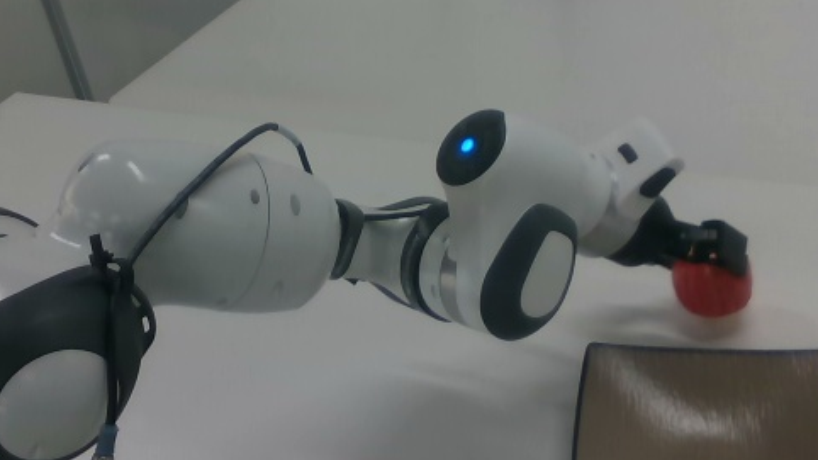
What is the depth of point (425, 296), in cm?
85.4
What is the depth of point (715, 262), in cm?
95.3
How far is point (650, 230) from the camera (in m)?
0.897
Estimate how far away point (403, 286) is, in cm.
87.4
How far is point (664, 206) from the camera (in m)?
0.916
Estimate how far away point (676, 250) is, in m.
0.945
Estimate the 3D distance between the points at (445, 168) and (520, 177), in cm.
5.9
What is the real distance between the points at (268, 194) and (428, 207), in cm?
26.0
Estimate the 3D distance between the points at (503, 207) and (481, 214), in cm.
1.8
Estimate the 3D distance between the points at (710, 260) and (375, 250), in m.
0.324
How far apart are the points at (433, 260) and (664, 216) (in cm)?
22.4
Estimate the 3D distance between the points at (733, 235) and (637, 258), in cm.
9.3
